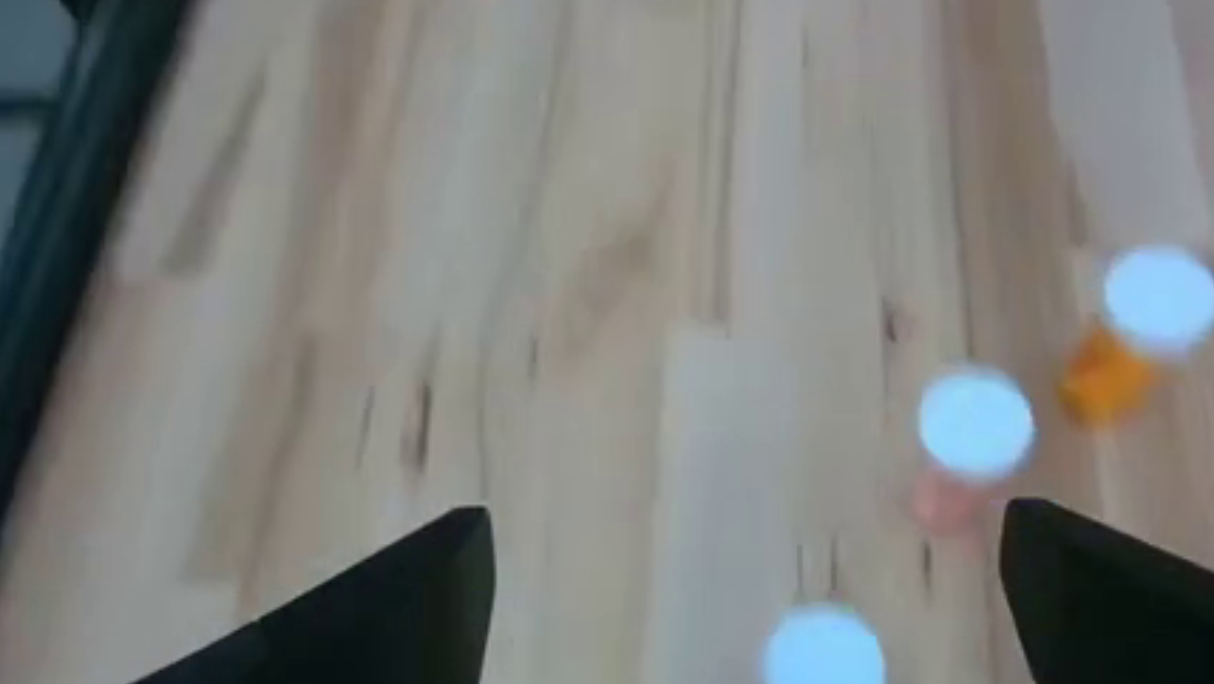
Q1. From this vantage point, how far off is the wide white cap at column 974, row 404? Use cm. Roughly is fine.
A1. 22 centimeters.

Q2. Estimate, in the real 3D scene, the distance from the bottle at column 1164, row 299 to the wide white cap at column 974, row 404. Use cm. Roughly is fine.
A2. 5 centimeters.

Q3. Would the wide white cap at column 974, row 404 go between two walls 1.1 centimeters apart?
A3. No.

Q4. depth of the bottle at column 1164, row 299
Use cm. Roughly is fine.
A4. 22 centimeters.

